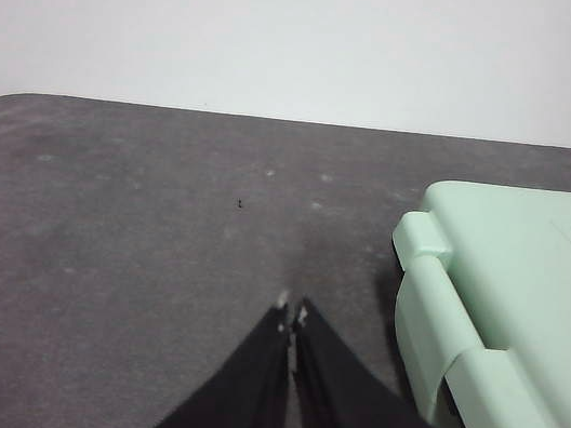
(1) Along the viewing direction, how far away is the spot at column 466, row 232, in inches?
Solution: Estimated at 11.4 in.
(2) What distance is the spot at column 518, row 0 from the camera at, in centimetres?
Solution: It's 63.8 cm away.
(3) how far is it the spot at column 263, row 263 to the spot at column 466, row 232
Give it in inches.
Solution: About 6.4 in.
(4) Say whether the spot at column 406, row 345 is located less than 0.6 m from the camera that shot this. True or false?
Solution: true
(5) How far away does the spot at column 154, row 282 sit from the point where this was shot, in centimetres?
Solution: 35.6 cm.
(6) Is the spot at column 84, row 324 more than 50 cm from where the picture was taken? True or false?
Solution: false
